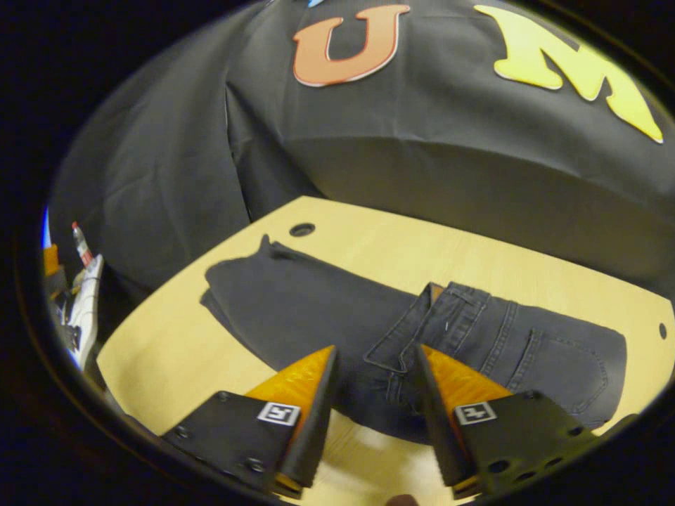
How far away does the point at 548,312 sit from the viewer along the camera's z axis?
17.0 cm

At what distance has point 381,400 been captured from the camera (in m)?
0.150

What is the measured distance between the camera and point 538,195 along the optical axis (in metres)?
0.248

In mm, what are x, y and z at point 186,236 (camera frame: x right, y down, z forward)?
(-576, -73, 703)

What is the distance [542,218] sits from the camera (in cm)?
26.7

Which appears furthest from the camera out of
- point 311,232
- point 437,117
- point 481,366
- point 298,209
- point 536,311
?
point 298,209

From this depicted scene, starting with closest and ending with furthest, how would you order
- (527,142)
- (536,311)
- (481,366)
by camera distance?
(481,366) < (536,311) < (527,142)

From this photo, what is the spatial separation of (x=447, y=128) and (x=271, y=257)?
15.04 inches

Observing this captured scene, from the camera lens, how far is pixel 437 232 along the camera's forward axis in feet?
1.329

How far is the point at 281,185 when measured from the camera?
1.813ft

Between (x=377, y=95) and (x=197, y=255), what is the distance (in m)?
0.830

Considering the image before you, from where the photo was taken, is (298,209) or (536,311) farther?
(298,209)

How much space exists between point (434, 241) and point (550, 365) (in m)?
0.311

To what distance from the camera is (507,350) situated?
0.489 ft

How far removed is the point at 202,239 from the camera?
0.695 m

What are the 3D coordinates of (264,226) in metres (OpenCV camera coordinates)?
(-0.174, -0.070, 0.502)

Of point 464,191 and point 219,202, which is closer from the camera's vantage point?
point 464,191

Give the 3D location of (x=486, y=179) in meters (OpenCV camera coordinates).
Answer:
(0.246, -0.147, 0.298)

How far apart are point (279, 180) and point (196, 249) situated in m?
0.476

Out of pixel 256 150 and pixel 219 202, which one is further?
pixel 219 202

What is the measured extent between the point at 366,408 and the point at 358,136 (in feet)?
1.543

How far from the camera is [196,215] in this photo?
0.628 m

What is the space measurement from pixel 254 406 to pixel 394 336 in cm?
17.1
